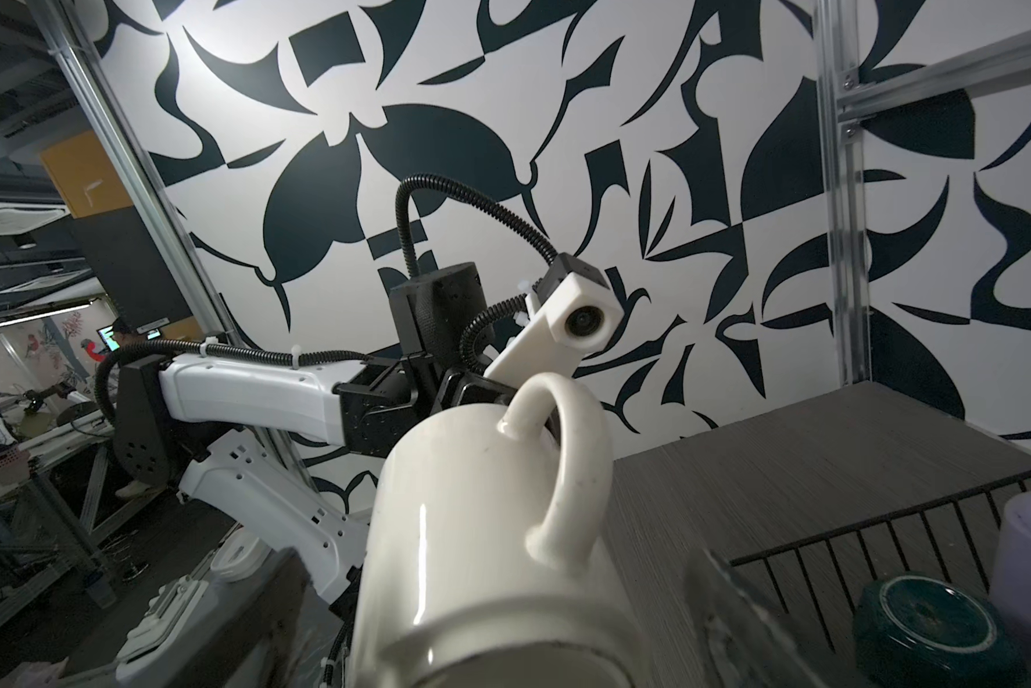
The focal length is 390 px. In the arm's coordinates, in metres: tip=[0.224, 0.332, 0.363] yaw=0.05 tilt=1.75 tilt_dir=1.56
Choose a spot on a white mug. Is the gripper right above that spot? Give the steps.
White mug: pixel (492, 594)
Going straight down, the gripper lands at: (491, 565)
Error right in the image ≈ 0.000 m
Error up in the image ≈ -0.006 m
Image right, in the arm's axes = (cos(yaw), sin(yaw)) = (cos(0.05), sin(0.05)) = (0.999, 0.050)
Image up, in the arm's axes = (-sin(yaw), cos(yaw)) = (-0.050, 0.999)
Move = error right × image right + error up × image up = 0.000 × (0.999, 0.050) + (-0.006) × (-0.050, 0.999) = (0.000, -0.006) m
Goal = tip + move = (0.224, 0.332) + (0.000, -0.006) = (0.224, 0.326) m
Length of the move = √(0.000² + (-0.006)²) = 0.006 m
Lined up (within 0.02 m)? 0.006 < 0.02, so yes
